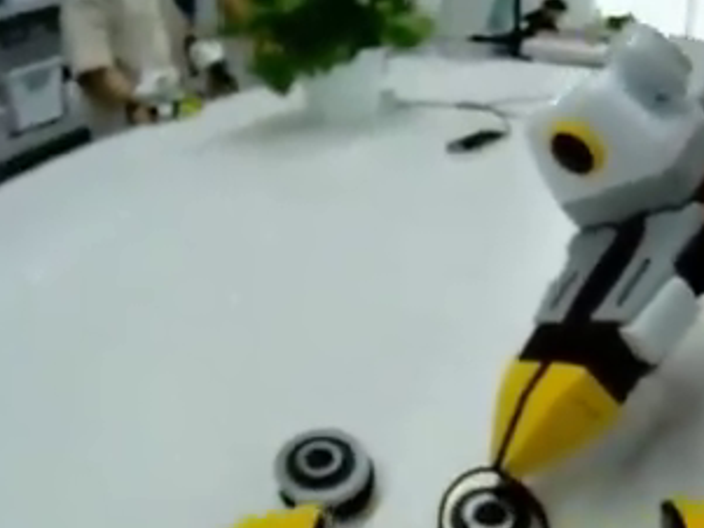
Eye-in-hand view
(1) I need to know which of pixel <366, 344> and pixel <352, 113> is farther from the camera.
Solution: pixel <352, 113>
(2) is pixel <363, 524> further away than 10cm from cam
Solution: yes
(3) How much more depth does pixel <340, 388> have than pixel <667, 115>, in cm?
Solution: 10.2cm
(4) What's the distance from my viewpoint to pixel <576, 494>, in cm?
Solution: 18.6cm
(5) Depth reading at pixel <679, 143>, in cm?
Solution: 16.5cm
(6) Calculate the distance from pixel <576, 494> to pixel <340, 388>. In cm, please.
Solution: 13.7cm
